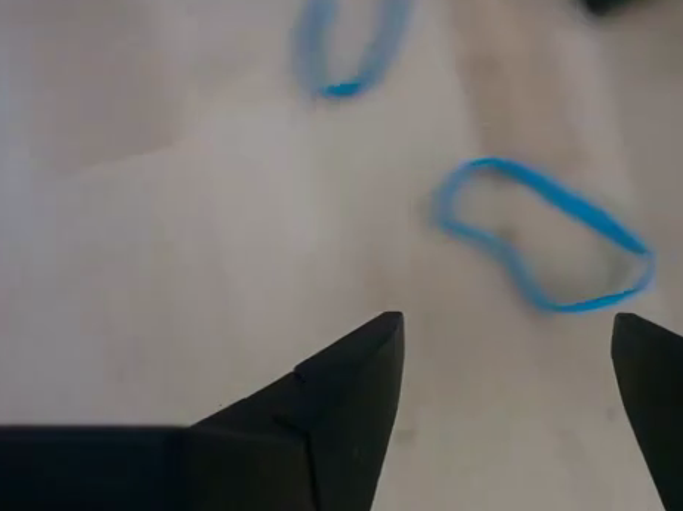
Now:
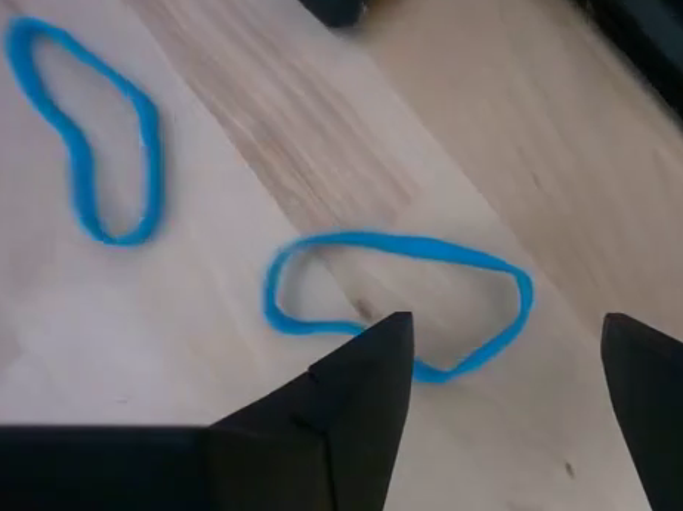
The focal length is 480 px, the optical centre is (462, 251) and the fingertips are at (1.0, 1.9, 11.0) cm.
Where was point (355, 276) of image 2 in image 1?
[514, 207]
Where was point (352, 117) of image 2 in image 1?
[562, 80]
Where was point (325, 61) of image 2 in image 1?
[562, 29]
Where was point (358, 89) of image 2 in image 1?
[577, 62]
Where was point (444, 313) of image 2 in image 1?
[567, 260]
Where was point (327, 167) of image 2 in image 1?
[523, 109]
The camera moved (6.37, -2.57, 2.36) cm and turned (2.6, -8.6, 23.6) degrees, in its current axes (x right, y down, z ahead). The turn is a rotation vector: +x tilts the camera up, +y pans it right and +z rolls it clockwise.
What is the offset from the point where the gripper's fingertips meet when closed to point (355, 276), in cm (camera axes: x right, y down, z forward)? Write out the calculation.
Match in image 1: (514, 207)
Lens distortion: small
Corrected for the turn = (514, 207) rotated by (-2.6, 8.6, -23.6) degrees = (568, 195)
Disparity in x = 568 - 355 = 213 px
Pixels from centre = 568 - 462 = 106 px
Depth = (focal length * move right - pixels from centre * move ahead) / disparity = (480 * 6.37 - 106 * 2.36) / 213 = (3057.6 - 250.16) / 213 = 2807.44 / 213 = 13.2 cm
Right of the camera = (x - centre x) * depth / focal length = (355 - 462) * 13.2 / 480 = -2.9 cm
Down from the camera = (y - centre y) * depth / focal length = (276 - 251) * 13.2 / 480 = 0.7 cm
Offset = (right, down, depth) - fingertips = (-2.9, 0.7, 13.2) - (1.0, 1.9, 11.0) = (-3.9, -1.2, 2.2) cm
Would closing now pinch that exact spot? no
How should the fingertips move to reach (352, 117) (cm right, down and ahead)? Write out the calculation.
Match in image 1: (562, 80)
Lens distortion: small
Corrected for the turn = (562, 80) rotated by (-2.6, 8.6, -23.6) degrees = (560, 58)
Disparity in x = 560 - 352 = 208 px
Pixels from centre = 560 - 462 = 98 px
Depth = (focal length * move right - pixels from centre * move ahead) / disparity = (480 * 6.37 - 98 * 2.36) / 208 = (3057.6 - 231.28) / 208 = 2826.32 / 208 = 13.6 cm
Right of the camera = (x - centre x) * depth / focal length = (352 - 462) * 13.6 / 480 = -3.1 cm
Down from the camera = (y - centre y) * depth / focal length = (117 - 251) * 13.6 / 480 = -3.8 cm
Offset = (right, down, depth) - fingertips = (-3.1, -3.8, 13.6) - (1.0, 1.9, 11.0) = (-4.1, -5.7, 2.6) cm
Would closing now pinch that exact spot? no
